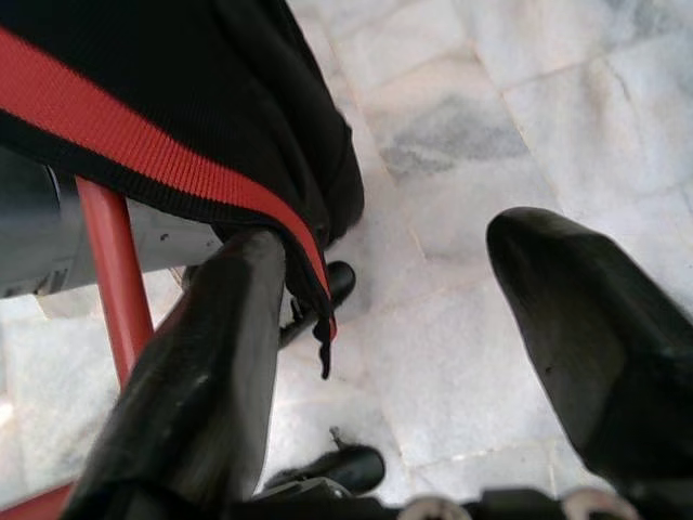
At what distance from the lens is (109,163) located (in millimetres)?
100

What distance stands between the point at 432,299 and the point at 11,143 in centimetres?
62.2

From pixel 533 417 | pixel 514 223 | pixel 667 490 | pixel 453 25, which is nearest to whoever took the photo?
pixel 667 490

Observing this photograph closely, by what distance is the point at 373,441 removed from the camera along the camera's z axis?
633 millimetres

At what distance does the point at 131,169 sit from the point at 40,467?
2.896ft

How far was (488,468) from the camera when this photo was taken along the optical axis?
0.599 meters

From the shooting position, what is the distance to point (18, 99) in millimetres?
87

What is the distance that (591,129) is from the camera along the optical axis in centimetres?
69.4

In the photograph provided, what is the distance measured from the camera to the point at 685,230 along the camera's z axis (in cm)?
63.9

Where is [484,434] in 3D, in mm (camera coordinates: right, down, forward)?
(192, 253, 611)

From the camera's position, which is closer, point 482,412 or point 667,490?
point 667,490

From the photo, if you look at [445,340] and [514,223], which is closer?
[514,223]

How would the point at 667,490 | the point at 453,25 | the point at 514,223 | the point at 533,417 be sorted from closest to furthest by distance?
the point at 667,490 < the point at 514,223 < the point at 533,417 < the point at 453,25

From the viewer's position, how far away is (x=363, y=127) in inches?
29.85

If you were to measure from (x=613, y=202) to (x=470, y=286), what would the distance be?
255mm

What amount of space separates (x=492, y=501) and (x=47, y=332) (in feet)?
3.188

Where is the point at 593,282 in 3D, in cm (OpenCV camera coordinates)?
(3.7, 0.4, 6.5)

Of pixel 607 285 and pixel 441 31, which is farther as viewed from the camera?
pixel 441 31

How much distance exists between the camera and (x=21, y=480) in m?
0.741

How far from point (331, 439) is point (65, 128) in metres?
0.628

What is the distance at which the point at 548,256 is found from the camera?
0.076 m

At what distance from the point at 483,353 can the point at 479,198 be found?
0.785 feet

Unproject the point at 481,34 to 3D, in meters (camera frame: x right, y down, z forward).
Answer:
(0.233, -0.386, 0.757)
